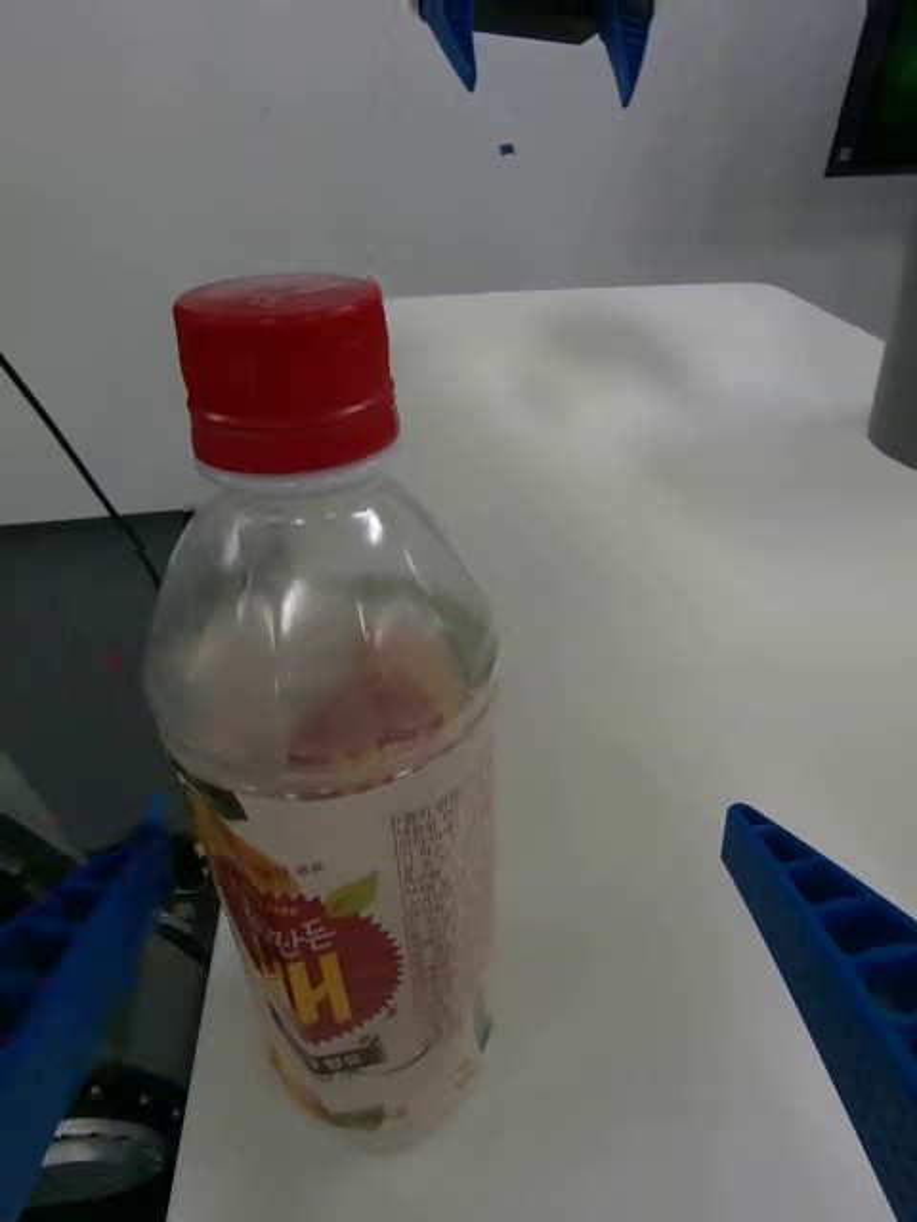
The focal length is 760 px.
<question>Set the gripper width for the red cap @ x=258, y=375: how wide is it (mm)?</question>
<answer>29 millimeters</answer>
